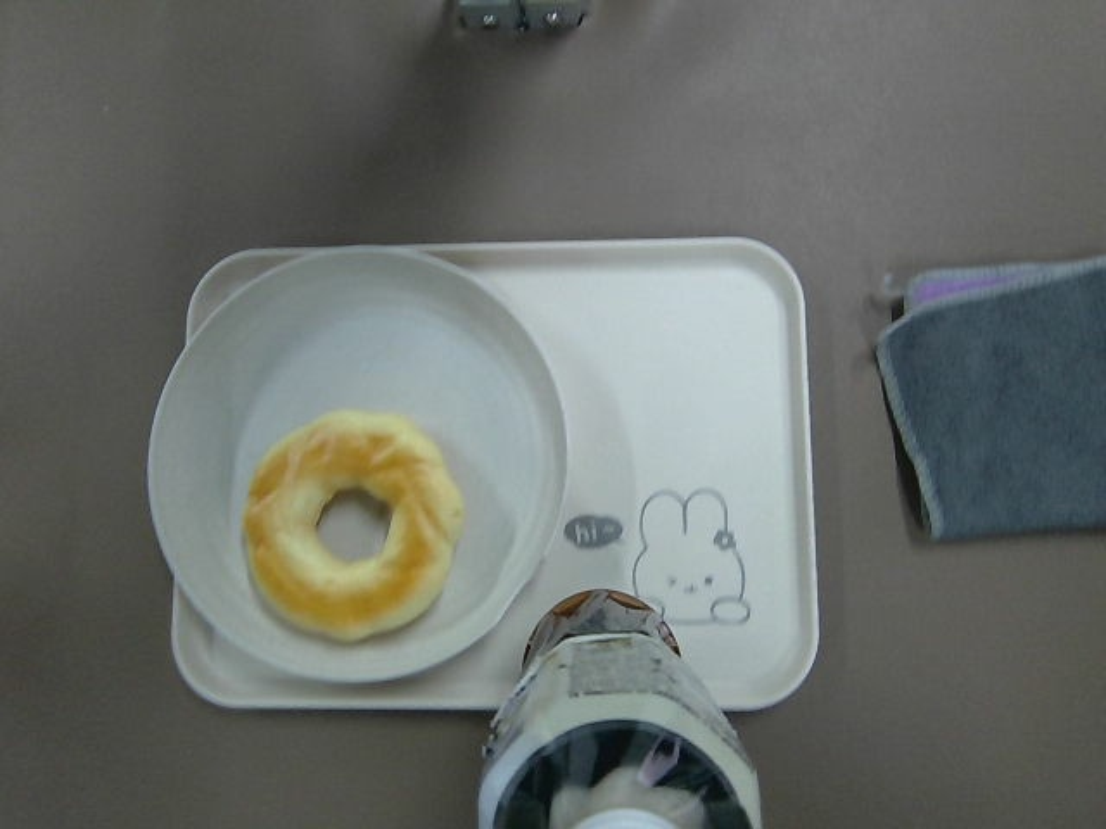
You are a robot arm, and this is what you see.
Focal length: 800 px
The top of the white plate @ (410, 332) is 2.7 cm above the table.
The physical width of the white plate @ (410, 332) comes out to 19.7 cm.
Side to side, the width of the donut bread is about 10.2 cm.
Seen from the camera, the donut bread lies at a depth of 36.5 cm.
